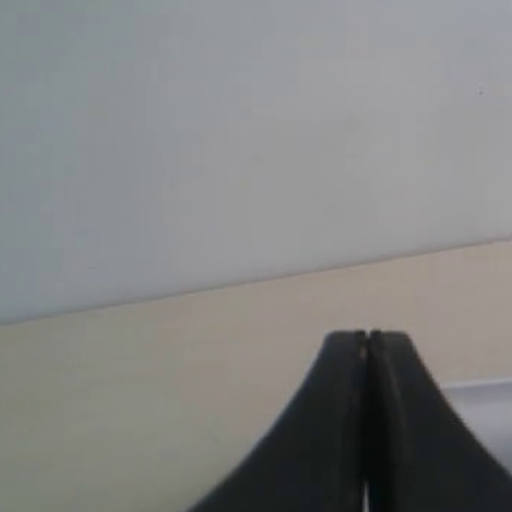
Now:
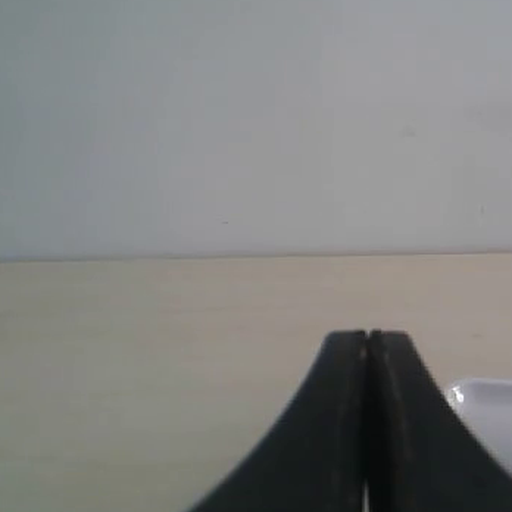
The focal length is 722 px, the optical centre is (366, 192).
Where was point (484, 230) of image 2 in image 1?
[345, 243]
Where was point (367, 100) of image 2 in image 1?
[209, 128]
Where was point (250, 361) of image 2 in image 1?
[108, 412]
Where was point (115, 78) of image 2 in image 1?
out of view
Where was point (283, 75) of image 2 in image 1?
[116, 111]
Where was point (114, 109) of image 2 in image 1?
out of view
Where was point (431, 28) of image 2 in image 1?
[265, 51]
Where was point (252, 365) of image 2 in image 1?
[110, 416]
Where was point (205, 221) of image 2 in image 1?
[50, 271]
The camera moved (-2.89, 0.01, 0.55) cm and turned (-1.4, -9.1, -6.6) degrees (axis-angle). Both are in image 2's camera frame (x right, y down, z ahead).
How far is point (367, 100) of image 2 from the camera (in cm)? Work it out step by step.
Match in image 1: (209, 128)
Lens distortion: small
Without the rotation = (209, 128) rotated by (1.4, 9.1, 6.6) degrees = (335, 101)
Disparity in x = 335 - 367 = -32 px
Pixels from centre = 335 - 366 = -31 px
Depth = (focal length * move right - pixels from centre * move ahead) / disparity = (722 * (-2.89) - (-31) * 0.55) / (-32) = (-2086.58 - (-17.05)) / (-32) = -2069.53 / (-32) = 64.7 cm
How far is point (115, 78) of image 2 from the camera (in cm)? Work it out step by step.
Match in image 1: out of view, so can't triangulate
Estimated depth ≈ 61.3 cm
